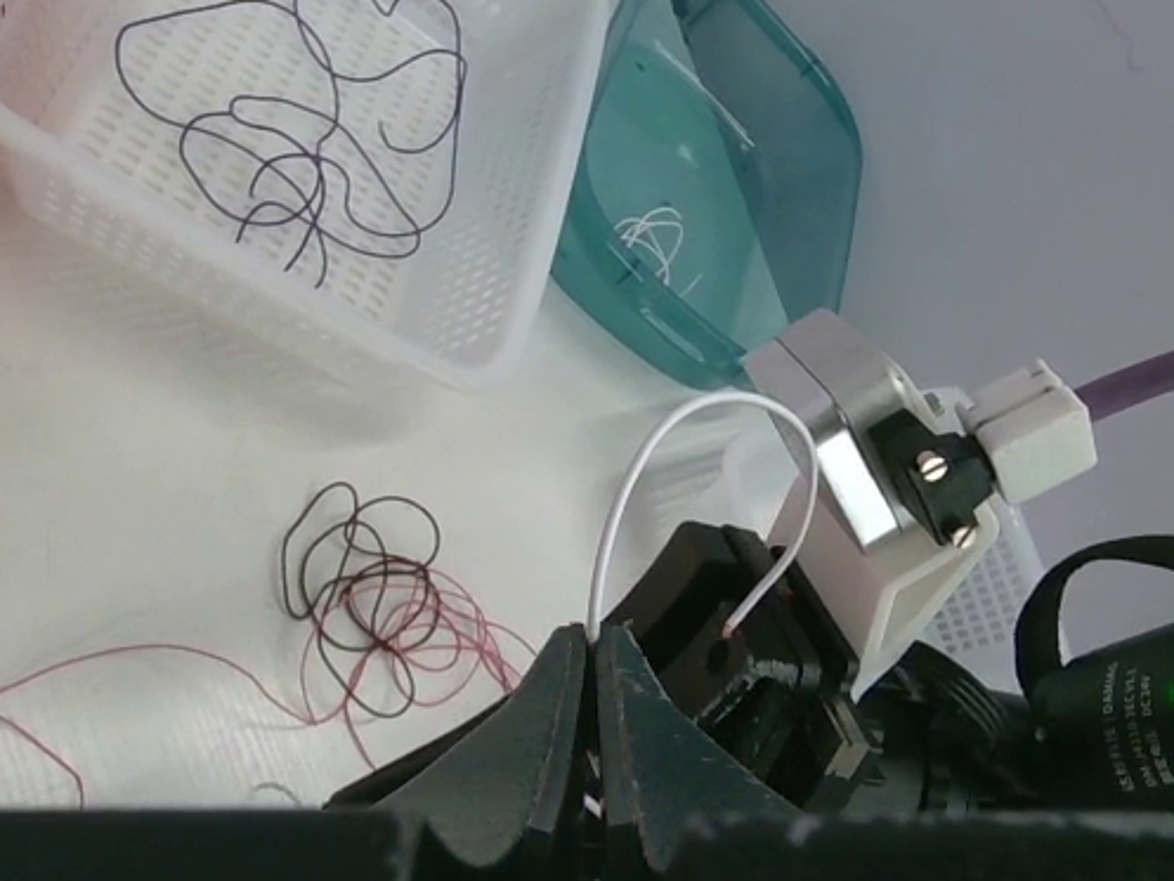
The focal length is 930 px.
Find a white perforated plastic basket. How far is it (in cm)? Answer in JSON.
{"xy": [20, 36], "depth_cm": 38.4}
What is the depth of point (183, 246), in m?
0.371
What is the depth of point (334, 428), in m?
0.504
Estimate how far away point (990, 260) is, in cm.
74.5
